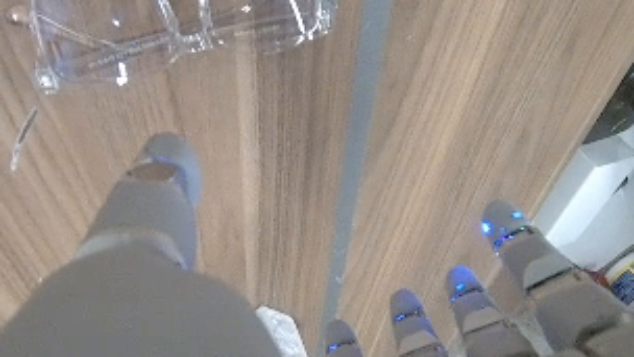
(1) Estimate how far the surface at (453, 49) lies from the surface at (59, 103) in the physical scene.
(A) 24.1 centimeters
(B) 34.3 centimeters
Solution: (A)
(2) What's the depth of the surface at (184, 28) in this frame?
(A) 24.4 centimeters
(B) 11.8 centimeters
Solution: (A)
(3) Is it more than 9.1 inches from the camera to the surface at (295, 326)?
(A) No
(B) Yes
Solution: (B)
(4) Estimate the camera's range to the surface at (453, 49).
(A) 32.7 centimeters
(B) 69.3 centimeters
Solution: (A)
